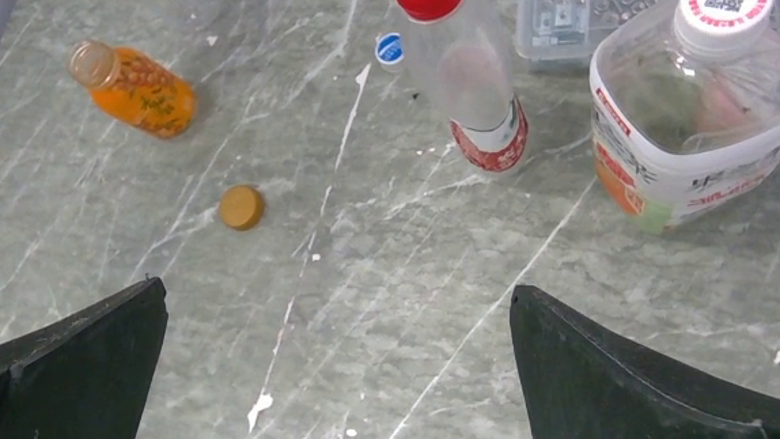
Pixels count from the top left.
Is the orange bottle at (x=140, y=93) on the gripper's right or left side? Pretty sure it's left.
How much approach distance remains between the fingertips and the red-capped bottle at (x=455, y=40)? I'd say 0.168 m.
Is the red-capped bottle at (x=455, y=40) left or right of the gripper, and by how much? Close to 0.053 m right.
